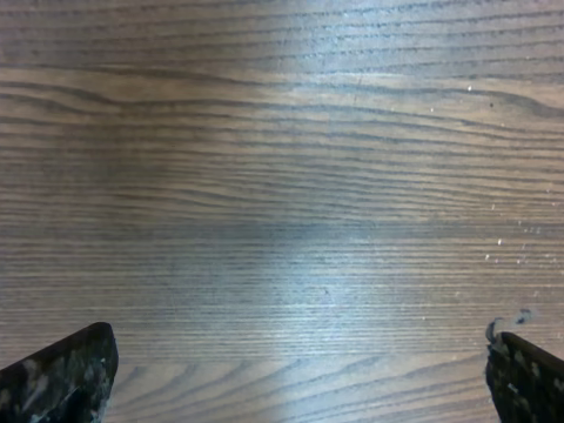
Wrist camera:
Input: Of the spot at x=96, y=156 and the spot at x=121, y=389, which sits deeper in the scene? Answer in JSON.
Output: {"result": "spot at x=121, y=389"}
Input: Given the spot at x=274, y=45 and the spot at x=532, y=307, return the one closer to the camera. Answer in JSON.
Output: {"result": "spot at x=274, y=45"}
Input: Tell me the distance from the viewpoint to the spot at x=357, y=347. Use cm. Answer in JSON.
Output: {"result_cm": 22.9}
Input: From the spot at x=121, y=389, how far is the spot at x=193, y=31 (cm)? Answer in JSON.
Output: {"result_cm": 20.6}
Input: Please compute the straight-line distance between the spot at x=532, y=307 and the spot at x=81, y=165. Use cm. Answer in JSON.
Output: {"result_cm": 26.1}
